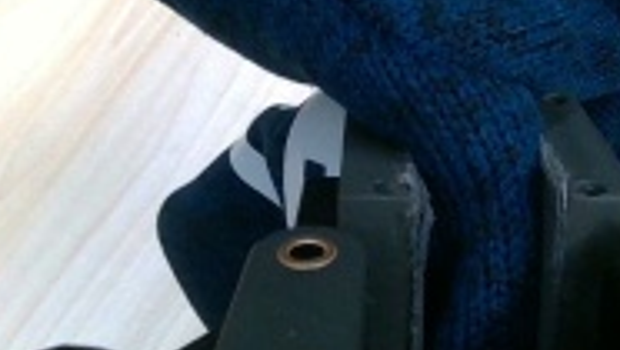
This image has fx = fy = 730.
**What's the camera depth reading for point (x=321, y=15)? Measure in cm. Digits only.**
9.2

**Estimate the distance from the camera to point (x=28, y=238). Measure in cm. Digits only.**
37.5

**How much distance separates the camera from point (x=438, y=175)? Measure in cm. Digits only.**
8.6

**What's the distance from my viewpoint to point (x=35, y=175)? Measure in cm. Digits only.**
38.5

**How far does the camera sit from point (x=145, y=165)? Measure in cm. Digits only.**
38.3

